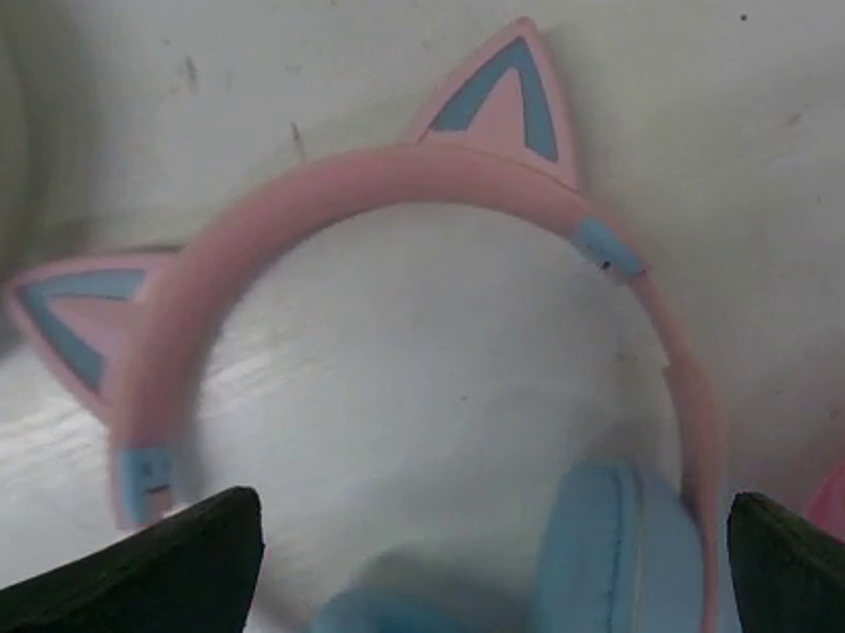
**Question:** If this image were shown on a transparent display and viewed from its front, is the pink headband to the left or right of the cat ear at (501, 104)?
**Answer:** left

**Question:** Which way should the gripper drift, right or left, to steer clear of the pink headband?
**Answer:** right

